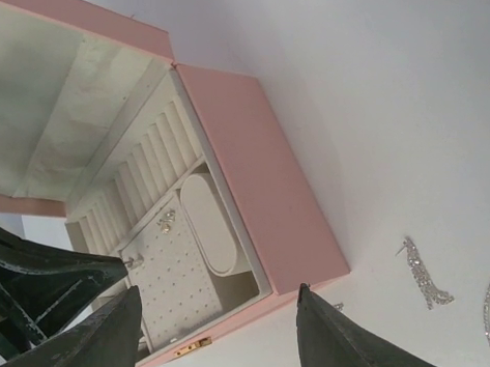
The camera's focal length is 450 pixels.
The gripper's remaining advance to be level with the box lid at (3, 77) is 0.20 metres.
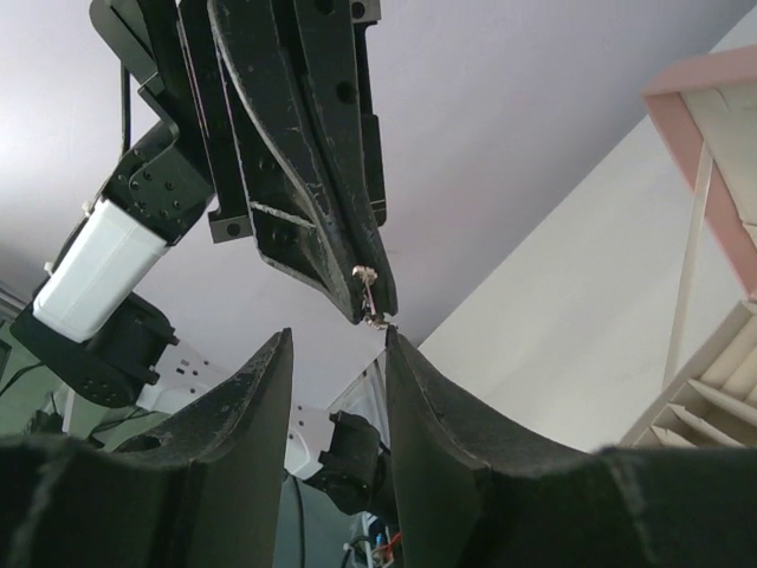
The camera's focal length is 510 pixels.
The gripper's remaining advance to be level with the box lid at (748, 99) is 0.15 metres.
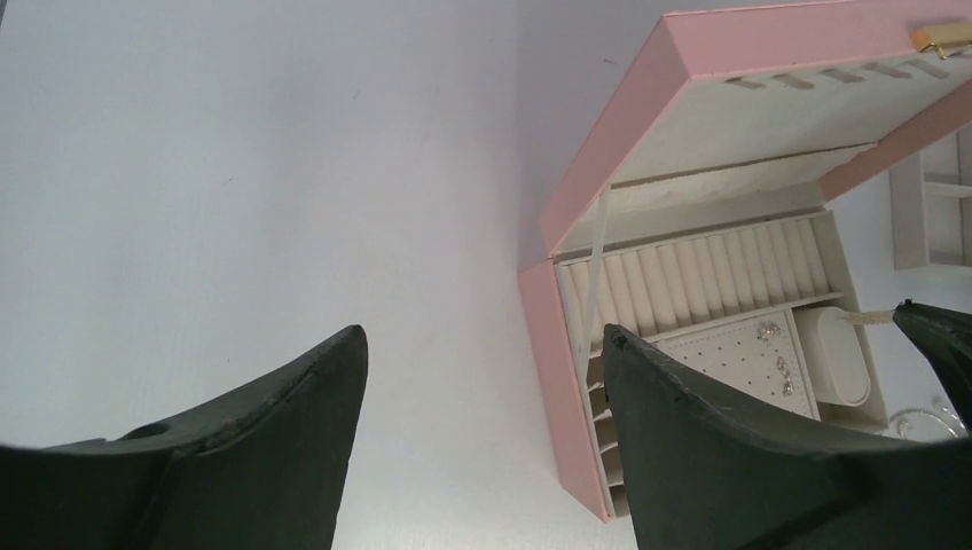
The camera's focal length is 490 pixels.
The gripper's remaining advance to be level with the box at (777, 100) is 0.12 metres.
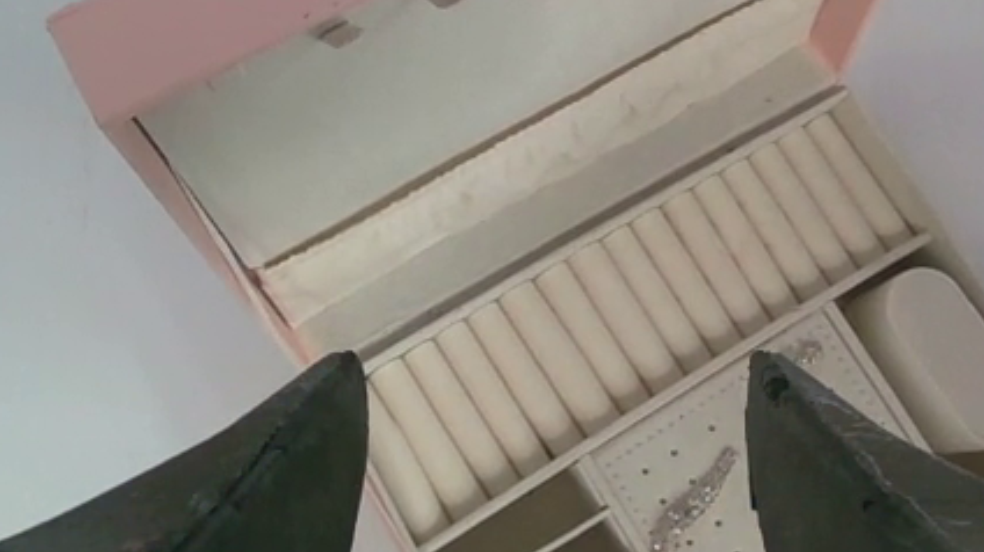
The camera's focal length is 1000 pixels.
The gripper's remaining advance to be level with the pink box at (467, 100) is 0.13 metres.
